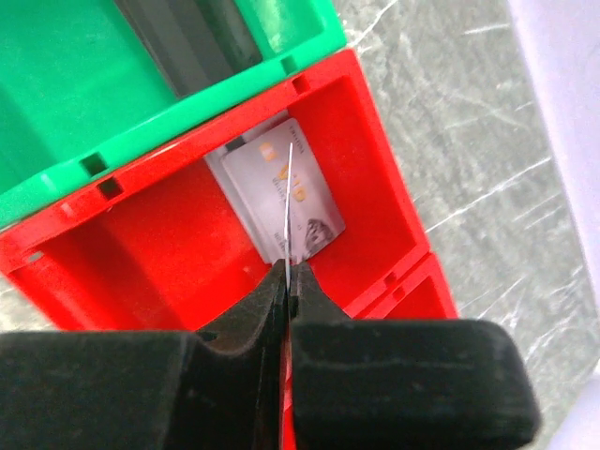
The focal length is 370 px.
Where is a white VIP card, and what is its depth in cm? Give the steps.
Pixel: (255, 168)
Edge pixels: (256, 137), (310, 256)
Size in the image = sqrt((310 - 256)^2 + (256 - 137)^2) = 131 px
Real size ≈ 8.5 cm
Depth = focal length * real size / size in the image = 370 * 8.5 / 131 = 24.0 cm
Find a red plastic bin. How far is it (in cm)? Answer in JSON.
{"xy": [146, 248], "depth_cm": 21.1}
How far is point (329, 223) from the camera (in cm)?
25.5
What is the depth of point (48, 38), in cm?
17.9
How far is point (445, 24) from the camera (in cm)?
30.6
